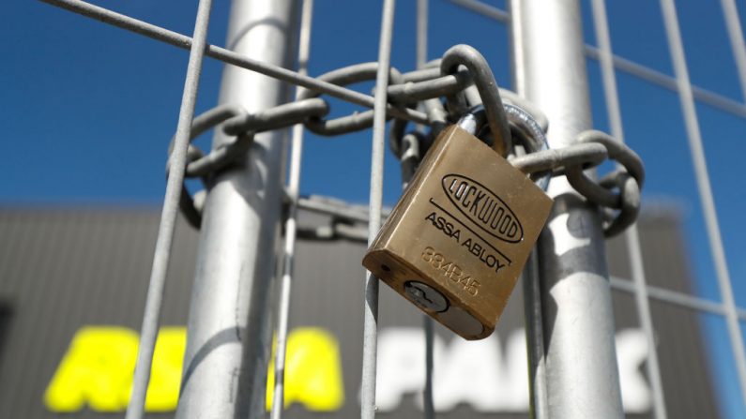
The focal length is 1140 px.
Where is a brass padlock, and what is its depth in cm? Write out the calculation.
Position in the image: (460, 232)
Edges: (435, 319), (507, 105)
Apparent size = √((507 - 435)² + (319 - 105)²) = 226 px
Actual size ≈ 8.2 cm
Distance from the camera = focal length × actual size / apparent size = 1140 × 8.2 / 226 = 41.4 cm
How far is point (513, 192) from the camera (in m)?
0.43
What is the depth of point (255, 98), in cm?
49.9
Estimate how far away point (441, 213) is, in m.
0.41
